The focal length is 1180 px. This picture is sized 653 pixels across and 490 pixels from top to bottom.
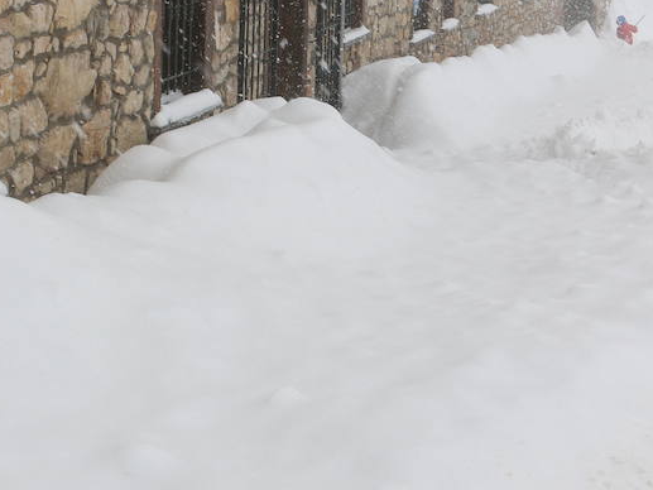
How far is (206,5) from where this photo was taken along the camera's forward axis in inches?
290

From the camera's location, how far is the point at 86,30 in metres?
5.85

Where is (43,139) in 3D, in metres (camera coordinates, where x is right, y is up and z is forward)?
(-1.34, 0.50, 5.52)

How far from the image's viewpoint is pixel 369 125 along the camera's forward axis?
999 centimetres

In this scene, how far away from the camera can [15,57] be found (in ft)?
17.0

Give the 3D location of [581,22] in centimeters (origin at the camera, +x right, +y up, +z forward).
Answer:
(430, 380, 2044)

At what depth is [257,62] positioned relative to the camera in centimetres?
829

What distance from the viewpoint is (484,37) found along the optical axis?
607 inches

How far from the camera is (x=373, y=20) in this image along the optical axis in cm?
1086

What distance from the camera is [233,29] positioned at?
25.6ft

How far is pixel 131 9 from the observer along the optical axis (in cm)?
632
